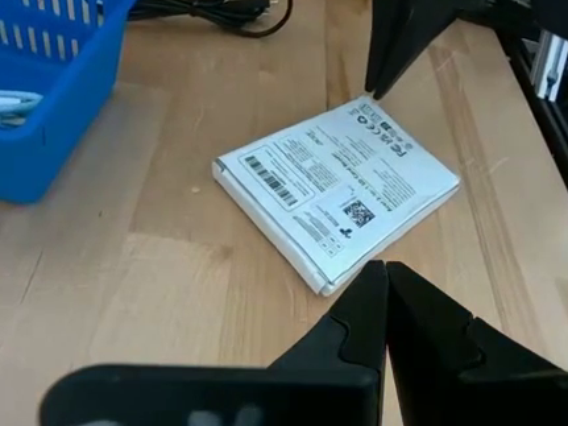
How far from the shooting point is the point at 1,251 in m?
0.186

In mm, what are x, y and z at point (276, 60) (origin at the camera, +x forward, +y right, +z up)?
(304, -5, 109)

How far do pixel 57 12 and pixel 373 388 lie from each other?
0.832ft

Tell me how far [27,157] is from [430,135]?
9.41 inches

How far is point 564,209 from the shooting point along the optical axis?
0.921 feet

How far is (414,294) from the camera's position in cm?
8.3

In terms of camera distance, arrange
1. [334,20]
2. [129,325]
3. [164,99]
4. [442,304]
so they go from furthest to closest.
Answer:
[334,20] → [164,99] → [129,325] → [442,304]

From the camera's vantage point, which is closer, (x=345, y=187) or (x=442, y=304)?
(x=442, y=304)

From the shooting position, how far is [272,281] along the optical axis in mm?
202

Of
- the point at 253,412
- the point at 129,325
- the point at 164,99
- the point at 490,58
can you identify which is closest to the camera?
the point at 253,412

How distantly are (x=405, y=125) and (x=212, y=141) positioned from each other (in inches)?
5.37

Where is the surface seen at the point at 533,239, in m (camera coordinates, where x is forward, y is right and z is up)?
(0.257, 0.160, -0.017)

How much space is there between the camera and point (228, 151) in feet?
0.799

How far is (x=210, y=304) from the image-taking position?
19.0cm

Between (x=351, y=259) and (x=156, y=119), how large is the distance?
134 millimetres

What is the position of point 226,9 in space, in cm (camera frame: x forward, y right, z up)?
(30.0, -3.9, 14.1)

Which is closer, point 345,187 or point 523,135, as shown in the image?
point 345,187

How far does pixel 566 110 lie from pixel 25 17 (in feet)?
1.767

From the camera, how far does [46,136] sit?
0.169 metres

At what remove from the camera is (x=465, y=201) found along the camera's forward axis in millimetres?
263

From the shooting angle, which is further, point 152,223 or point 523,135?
point 523,135

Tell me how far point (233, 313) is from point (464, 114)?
0.243 metres

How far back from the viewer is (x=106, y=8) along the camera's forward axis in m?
0.219
